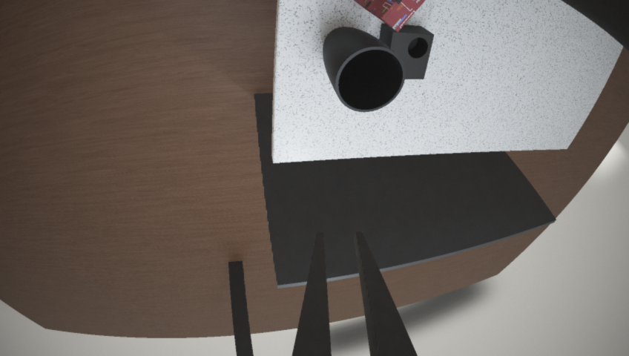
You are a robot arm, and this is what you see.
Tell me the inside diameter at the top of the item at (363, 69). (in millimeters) 88 mm
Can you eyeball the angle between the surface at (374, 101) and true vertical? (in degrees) 0°
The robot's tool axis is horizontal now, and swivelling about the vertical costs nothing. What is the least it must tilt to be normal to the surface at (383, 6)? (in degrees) 0°
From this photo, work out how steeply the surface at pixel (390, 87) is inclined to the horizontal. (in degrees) 89°
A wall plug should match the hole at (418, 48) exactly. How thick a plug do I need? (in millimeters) 38 mm
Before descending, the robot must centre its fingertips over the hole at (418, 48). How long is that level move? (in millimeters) 220 mm
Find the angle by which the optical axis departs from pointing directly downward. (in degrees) 48°
